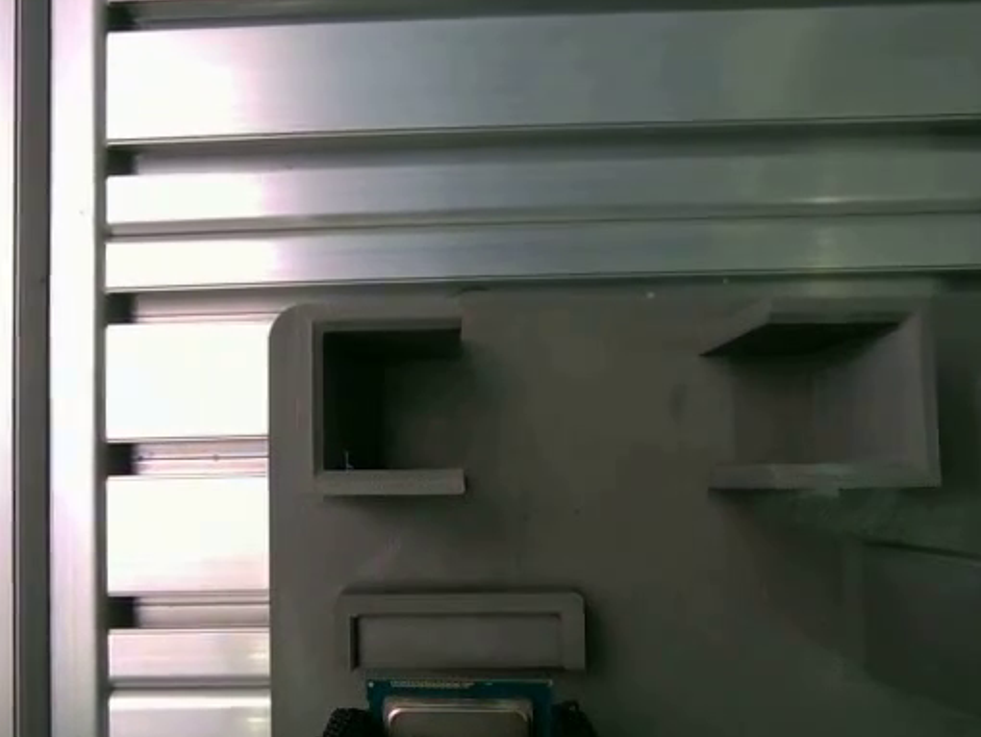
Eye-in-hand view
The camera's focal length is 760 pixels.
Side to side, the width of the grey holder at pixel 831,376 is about 4.6 centimetres.
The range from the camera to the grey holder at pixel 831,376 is 17.5 centimetres.
